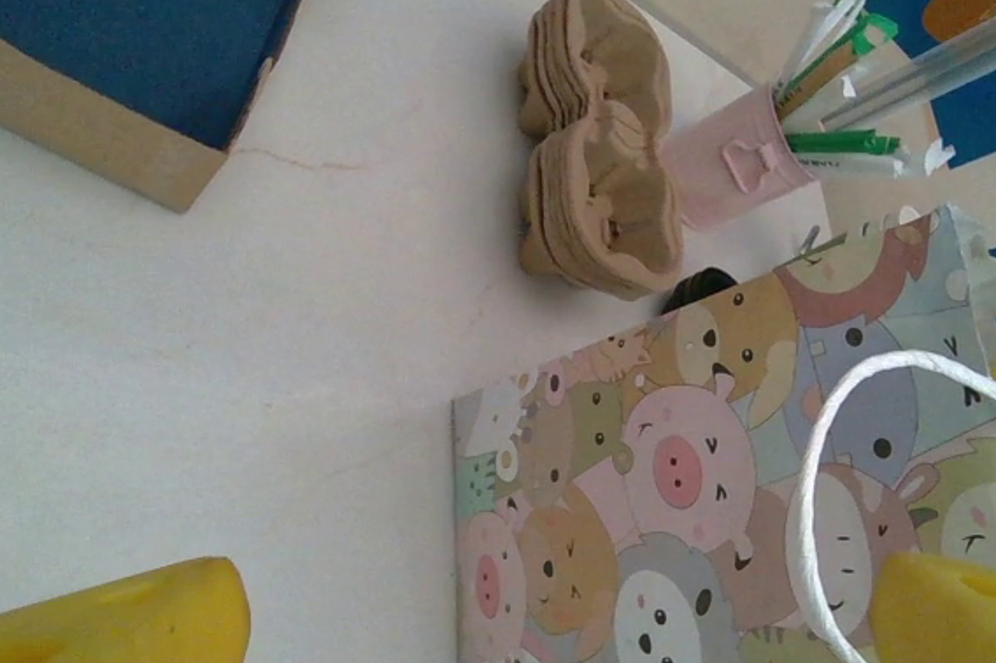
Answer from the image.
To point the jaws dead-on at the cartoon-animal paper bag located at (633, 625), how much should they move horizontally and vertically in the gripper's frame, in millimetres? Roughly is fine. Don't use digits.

Right thirty-one millimetres, then down one hundred forty-one millimetres

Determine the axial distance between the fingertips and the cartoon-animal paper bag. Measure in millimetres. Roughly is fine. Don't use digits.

One hundred nineteen millimetres

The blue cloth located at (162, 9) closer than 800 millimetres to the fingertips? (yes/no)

Yes

